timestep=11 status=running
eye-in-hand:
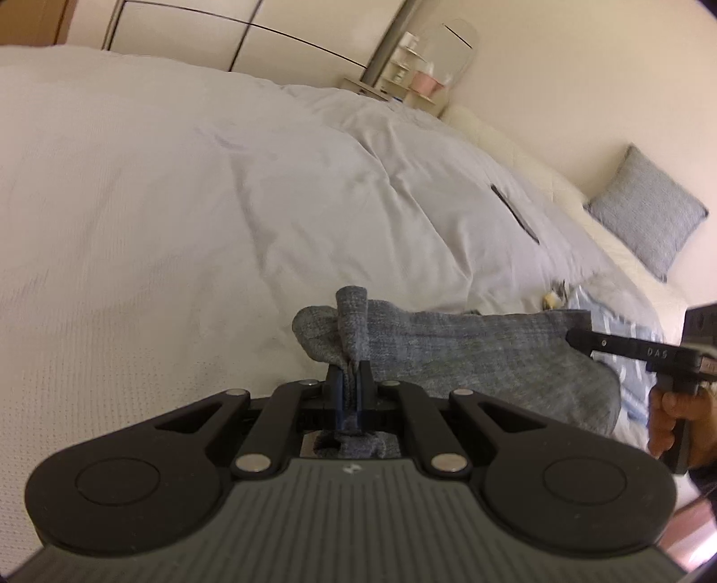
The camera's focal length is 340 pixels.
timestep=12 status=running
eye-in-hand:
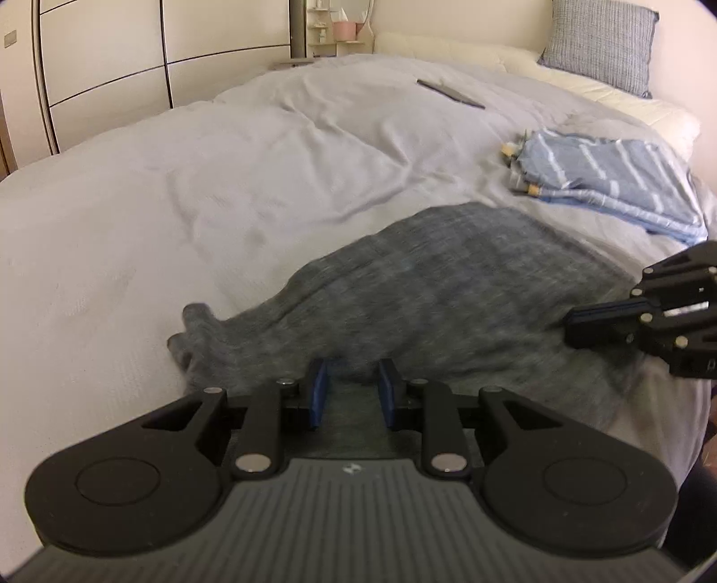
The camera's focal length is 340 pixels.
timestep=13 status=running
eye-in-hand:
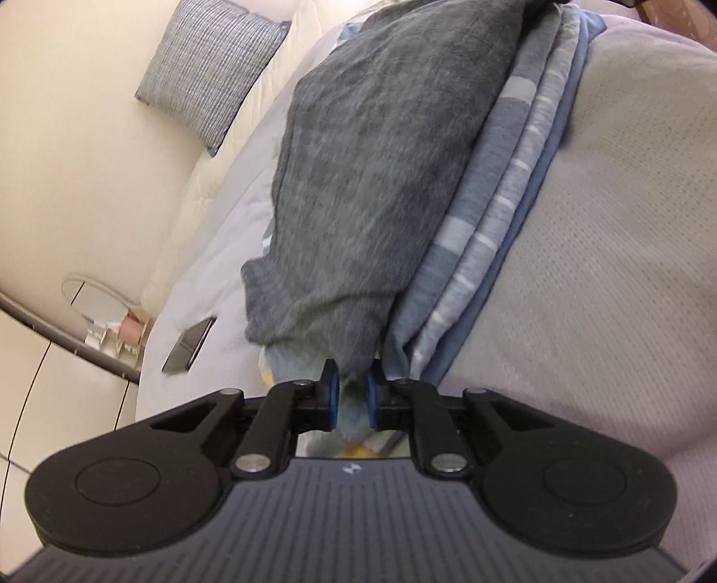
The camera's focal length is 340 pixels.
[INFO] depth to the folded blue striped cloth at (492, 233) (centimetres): 11.3
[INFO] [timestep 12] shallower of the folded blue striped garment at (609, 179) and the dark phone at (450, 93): folded blue striped garment
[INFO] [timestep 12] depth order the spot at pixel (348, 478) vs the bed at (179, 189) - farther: bed at (179, 189)
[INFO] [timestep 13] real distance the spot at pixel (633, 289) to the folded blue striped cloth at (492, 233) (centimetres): 5.6
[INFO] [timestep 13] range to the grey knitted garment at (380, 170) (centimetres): 12.5
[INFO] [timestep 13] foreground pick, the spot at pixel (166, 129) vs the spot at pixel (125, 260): spot at pixel (166, 129)
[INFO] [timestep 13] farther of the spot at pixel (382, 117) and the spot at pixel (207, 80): spot at pixel (207, 80)
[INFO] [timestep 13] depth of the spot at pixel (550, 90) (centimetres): 10.0
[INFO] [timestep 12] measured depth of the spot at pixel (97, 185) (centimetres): 42.7
